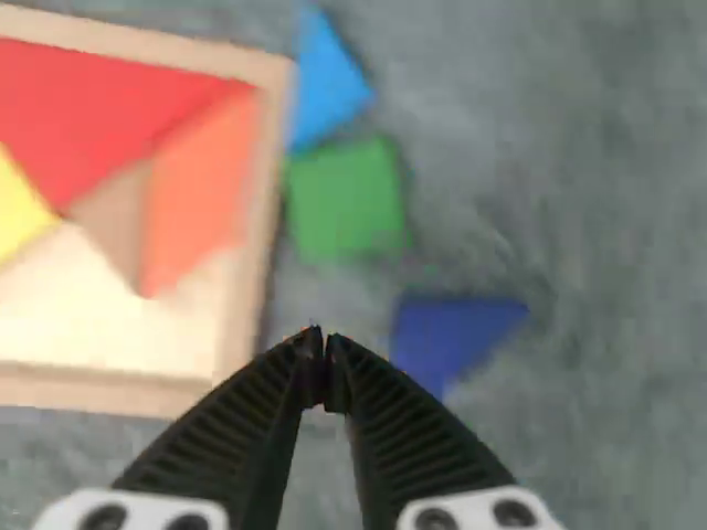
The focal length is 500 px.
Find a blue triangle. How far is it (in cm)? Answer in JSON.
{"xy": [443, 337], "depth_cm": 17.5}
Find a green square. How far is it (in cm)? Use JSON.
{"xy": [345, 198], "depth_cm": 16.3}
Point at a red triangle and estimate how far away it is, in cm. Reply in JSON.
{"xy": [82, 115], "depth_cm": 15.2}
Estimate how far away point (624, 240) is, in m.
0.178
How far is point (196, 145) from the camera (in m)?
0.156
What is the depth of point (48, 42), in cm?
14.9
